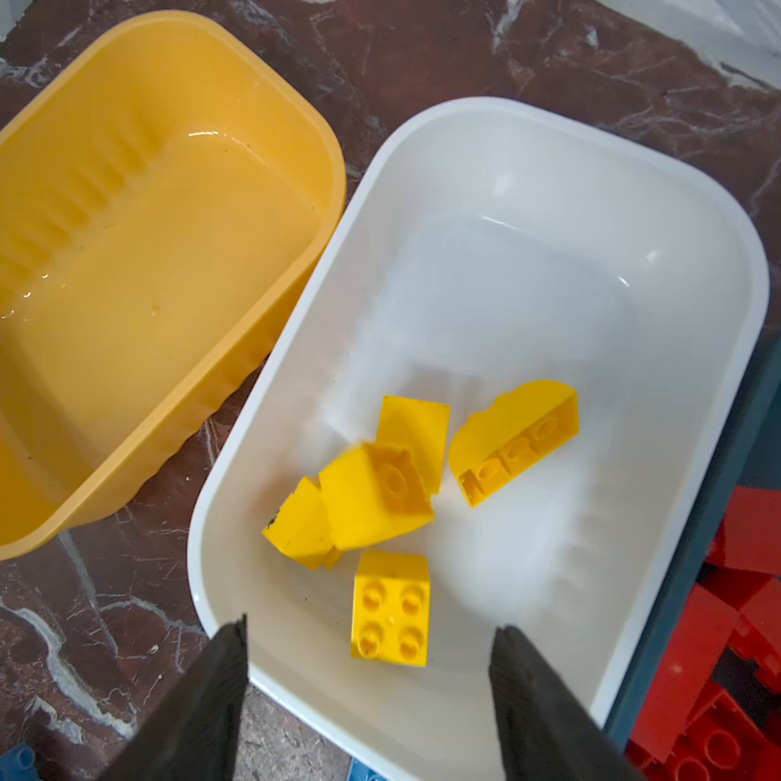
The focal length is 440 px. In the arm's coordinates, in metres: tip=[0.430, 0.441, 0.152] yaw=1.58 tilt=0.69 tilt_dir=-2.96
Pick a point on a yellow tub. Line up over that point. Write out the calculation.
Yellow tub: at (77, 299)
Where the gripper would land: (390, 569)
Offset right in the picture ≈ -0.191 m
Offset up in the picture ≈ 0.140 m
Picture right, in the arm's axes = (cos(yaw), sin(yaw)) = (cos(1.58), sin(1.58)) = (-0.009, 1.000)
Picture up, in the arm's axes = (-sin(yaw), cos(yaw)) = (-1.000, -0.009)
Move = offset right · picture right + offset up · picture up = -0.191 · (-0.009, 1.000) + 0.140 · (-1.000, -0.009) = (-0.138, -0.192) m
Goal = tip + move = (0.430, 0.441) + (-0.138, -0.192) = (0.292, 0.249) m
Length of the move = √((-0.138)² + (-0.192)²) = 0.236 m
Lined up already (within 0.02 m)? 0.236 ≥ 0.02, so no
